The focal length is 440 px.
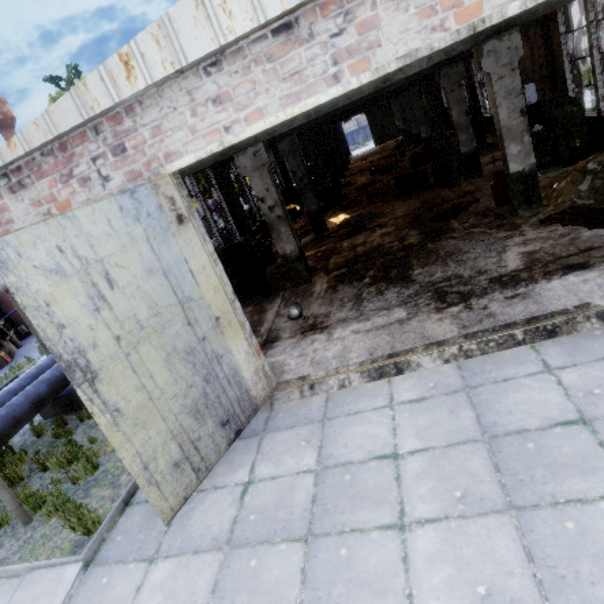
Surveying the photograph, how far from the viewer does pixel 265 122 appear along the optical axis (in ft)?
19.2

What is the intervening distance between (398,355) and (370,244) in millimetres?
7259

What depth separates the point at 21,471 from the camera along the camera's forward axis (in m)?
8.18

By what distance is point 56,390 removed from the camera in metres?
9.47

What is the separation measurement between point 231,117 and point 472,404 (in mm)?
4852

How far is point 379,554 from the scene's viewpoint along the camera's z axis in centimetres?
405

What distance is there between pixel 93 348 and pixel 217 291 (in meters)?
2.21

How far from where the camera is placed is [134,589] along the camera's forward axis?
4.66m

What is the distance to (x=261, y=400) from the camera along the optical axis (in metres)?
7.10

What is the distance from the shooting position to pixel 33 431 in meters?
9.59

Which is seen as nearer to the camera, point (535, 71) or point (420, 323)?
point (420, 323)

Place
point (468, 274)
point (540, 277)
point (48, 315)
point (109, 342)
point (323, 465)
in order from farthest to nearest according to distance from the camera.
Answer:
point (468, 274), point (540, 277), point (323, 465), point (109, 342), point (48, 315)

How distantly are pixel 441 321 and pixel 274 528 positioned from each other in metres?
4.49

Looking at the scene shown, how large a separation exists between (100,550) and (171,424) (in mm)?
1925

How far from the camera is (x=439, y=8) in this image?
5201 mm

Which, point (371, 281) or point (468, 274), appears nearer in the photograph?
point (468, 274)

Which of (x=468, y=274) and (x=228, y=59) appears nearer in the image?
(x=228, y=59)

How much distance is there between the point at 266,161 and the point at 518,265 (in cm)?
645

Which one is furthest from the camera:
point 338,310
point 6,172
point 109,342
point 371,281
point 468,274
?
point 371,281

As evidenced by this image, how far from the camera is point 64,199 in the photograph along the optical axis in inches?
261

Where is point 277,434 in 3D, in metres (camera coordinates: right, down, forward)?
(-0.38, 2.00, 6.45)

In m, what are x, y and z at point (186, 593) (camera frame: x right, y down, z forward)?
(-1.23, 3.08, 4.38)

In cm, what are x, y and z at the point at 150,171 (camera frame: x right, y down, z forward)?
(-220, -187, 629)
